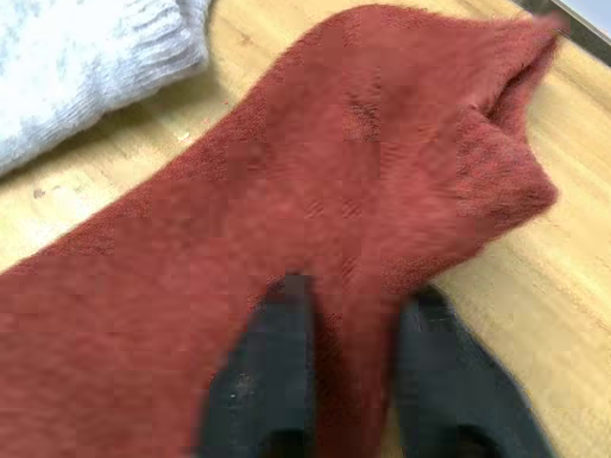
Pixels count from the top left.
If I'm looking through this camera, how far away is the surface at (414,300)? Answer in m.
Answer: 0.078 meters
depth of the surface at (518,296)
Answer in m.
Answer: 0.124 meters
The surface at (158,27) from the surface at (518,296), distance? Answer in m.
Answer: 0.123 meters
